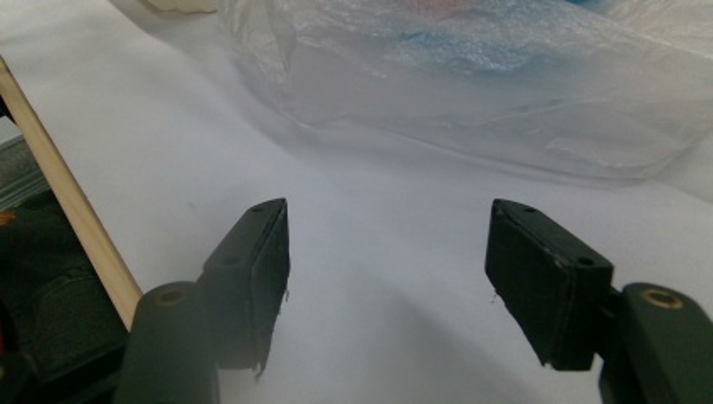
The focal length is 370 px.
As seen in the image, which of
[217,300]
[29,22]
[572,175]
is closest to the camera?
[217,300]

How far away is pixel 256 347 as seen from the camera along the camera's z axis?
67 millimetres

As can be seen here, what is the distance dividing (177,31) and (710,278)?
352 mm

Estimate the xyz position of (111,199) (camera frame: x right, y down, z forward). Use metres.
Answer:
(-0.122, -0.001, 0.182)

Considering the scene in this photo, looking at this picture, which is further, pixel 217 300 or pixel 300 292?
pixel 300 292

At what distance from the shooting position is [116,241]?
0.166 metres

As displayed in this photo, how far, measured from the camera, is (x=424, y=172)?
0.181 m

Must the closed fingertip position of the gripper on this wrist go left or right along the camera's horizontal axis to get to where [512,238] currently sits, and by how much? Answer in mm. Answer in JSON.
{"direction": "right", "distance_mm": 27}

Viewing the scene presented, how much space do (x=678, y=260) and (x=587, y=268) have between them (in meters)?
0.120

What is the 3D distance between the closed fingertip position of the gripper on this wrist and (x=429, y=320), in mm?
48

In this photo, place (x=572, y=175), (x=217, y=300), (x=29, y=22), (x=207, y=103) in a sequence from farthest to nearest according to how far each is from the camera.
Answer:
(x=29, y=22)
(x=207, y=103)
(x=572, y=175)
(x=217, y=300)

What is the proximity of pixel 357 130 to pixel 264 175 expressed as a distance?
5.6 centimetres

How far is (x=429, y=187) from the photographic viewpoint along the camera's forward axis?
175 millimetres

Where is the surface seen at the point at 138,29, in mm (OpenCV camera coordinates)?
(-173, -137, 289)

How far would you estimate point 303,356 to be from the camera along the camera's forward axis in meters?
0.131

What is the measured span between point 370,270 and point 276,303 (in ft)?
0.237

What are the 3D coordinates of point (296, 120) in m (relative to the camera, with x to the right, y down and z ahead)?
(-0.034, -0.047, 0.211)

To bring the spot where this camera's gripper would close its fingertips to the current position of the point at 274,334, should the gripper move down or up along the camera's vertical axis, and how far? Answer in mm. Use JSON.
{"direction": "down", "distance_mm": 43}

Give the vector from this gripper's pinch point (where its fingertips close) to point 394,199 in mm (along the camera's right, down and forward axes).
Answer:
(9, -8, 60)

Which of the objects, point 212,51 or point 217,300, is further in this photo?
point 212,51

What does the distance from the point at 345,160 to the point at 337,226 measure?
40 mm

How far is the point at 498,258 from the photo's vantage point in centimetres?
9.1

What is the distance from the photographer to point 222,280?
63mm

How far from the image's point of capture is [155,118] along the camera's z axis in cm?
21.9

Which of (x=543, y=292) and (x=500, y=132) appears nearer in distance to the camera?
(x=543, y=292)

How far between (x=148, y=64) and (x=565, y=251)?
28.4 centimetres

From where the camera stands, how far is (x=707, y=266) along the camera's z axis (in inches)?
5.65
